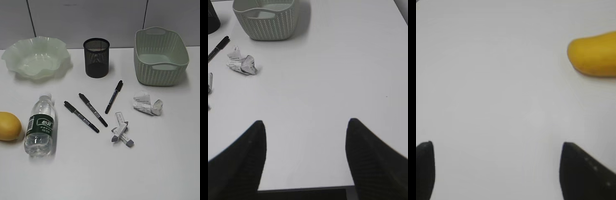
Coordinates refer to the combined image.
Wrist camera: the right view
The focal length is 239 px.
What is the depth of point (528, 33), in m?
0.443
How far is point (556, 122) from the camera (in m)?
0.364
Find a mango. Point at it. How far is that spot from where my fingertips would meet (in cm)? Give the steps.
Where the fingertips would meet: at (496, 165), depth ≈ 12.0 cm
Mango: at (608, 53), depth ≈ 31.9 cm
Ahead = object depth - fingertip depth = 31.9 - 12.0 = 19.9 cm
Right of the fingertips ≈ 15.3 cm
Down from the fingertips ≈ -9.1 cm
Total distance = √(ahead² + right² + down²) = √(19.9² + 15.3² + (-9.1)²) = 26.7 cm
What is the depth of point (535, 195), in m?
0.345
